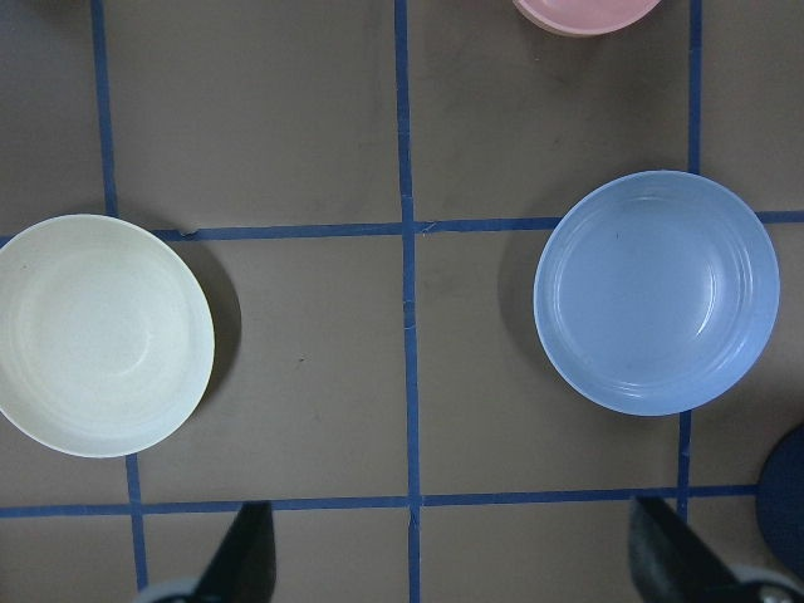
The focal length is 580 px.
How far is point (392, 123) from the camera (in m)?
0.482
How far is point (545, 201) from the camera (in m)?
0.489
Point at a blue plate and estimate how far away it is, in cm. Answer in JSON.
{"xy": [655, 290], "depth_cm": 49.3}
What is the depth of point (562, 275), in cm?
48.8
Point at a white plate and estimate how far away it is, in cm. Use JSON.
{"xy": [102, 332], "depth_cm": 49.5}
